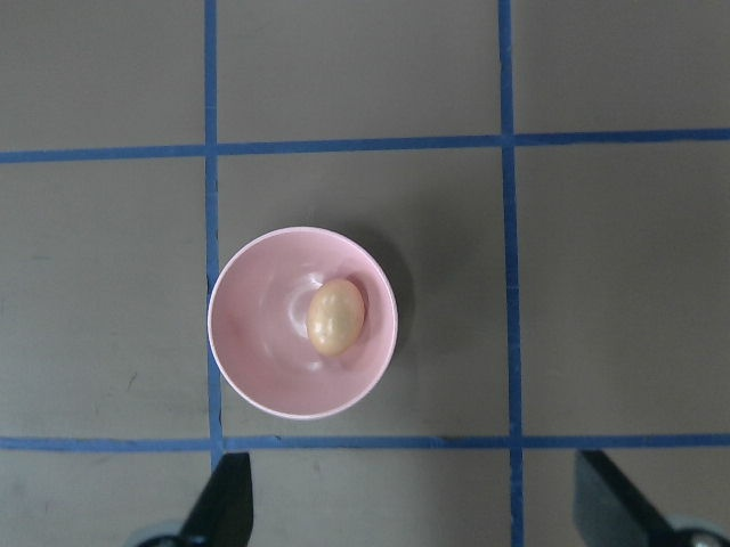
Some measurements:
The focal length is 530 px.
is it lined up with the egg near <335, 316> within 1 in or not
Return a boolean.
False
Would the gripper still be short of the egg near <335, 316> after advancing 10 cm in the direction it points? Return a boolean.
True
